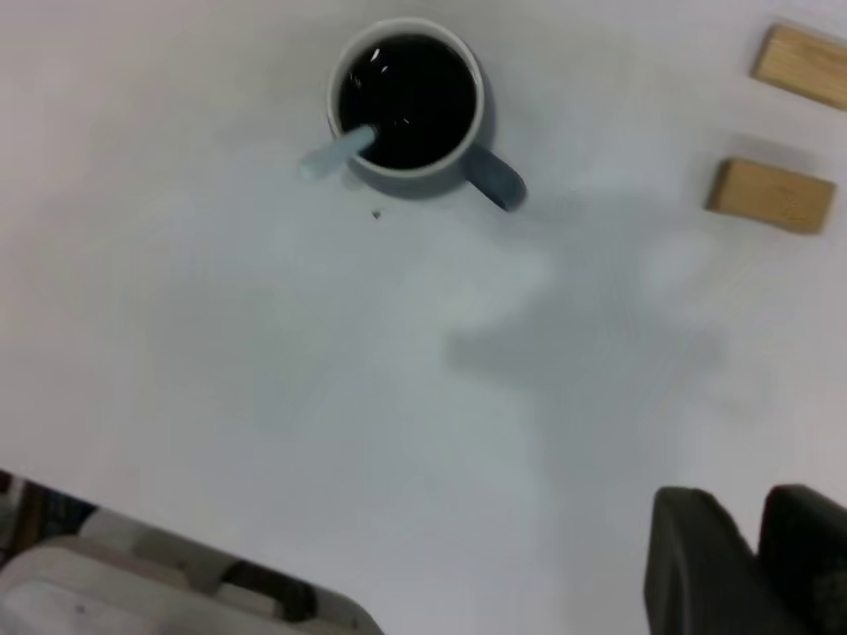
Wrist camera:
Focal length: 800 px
The coffee at pixel (x=410, y=99) has a width of 7.0 cm.
As the crow flies, the cup at pixel (x=494, y=175) to the coffee at pixel (x=410, y=99) is 7.0 cm.
The spoon at pixel (x=334, y=152) sits 42.0 cm from the camera.
